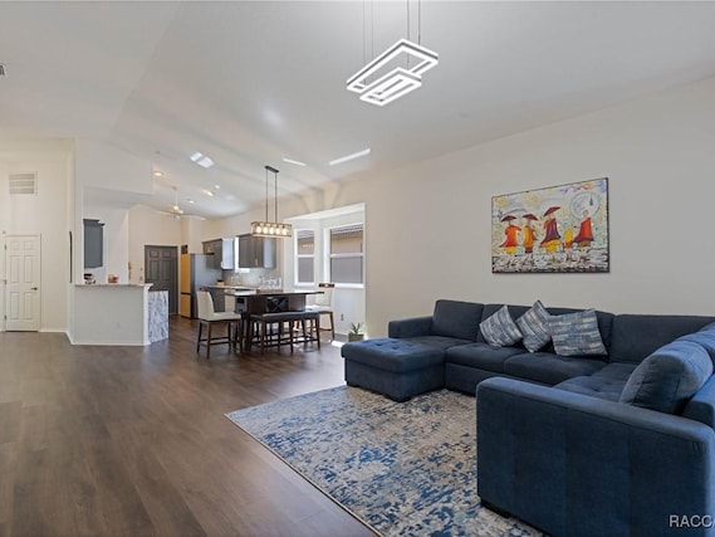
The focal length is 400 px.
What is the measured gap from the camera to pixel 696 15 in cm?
265

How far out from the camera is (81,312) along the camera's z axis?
7038mm

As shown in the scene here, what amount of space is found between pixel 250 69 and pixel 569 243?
3786 mm

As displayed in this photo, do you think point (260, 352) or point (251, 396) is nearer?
point (251, 396)

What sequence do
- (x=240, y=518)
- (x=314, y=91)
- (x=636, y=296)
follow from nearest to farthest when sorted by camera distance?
(x=240, y=518), (x=636, y=296), (x=314, y=91)

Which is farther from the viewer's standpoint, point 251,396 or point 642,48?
point 251,396

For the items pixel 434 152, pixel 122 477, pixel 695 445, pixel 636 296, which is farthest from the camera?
pixel 434 152

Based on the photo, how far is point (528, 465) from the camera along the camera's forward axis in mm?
1881

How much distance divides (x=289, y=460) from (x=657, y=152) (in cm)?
400

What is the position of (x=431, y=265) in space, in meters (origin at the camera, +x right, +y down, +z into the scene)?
(1.05, -0.03, 5.61)

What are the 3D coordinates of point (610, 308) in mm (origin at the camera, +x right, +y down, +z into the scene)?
(2461, 393, 3852)

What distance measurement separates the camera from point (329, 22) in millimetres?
3317

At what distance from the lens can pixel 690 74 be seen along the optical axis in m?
3.20

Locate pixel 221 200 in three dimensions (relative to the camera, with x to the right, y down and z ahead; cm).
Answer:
(-339, -169, 994)

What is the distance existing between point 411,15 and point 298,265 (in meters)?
6.76

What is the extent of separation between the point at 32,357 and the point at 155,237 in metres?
6.58

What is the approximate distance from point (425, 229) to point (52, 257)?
8.20 m

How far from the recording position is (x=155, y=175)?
8.82 meters

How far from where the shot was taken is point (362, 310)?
7726 millimetres

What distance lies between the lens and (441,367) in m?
4.10

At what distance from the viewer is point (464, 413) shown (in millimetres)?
3463

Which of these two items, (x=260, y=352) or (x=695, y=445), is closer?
(x=695, y=445)

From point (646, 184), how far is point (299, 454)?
148 inches
